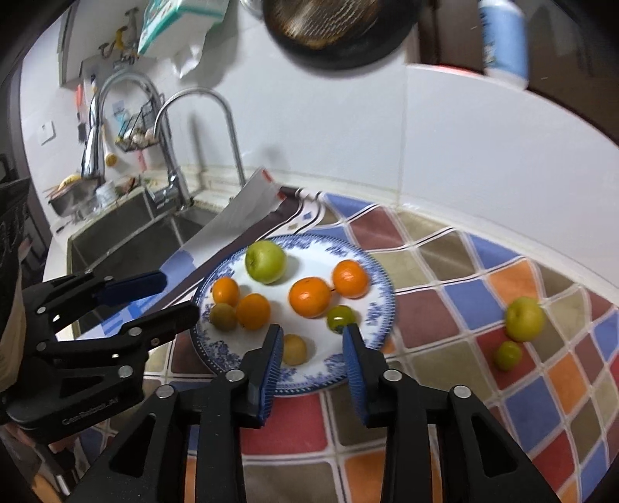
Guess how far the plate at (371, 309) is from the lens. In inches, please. 9.0 in
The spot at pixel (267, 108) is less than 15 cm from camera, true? no
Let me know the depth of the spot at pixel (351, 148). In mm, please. 317 mm
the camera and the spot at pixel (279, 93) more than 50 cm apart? no
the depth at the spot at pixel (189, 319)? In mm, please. 127 mm
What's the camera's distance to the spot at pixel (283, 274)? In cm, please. 26.8 cm
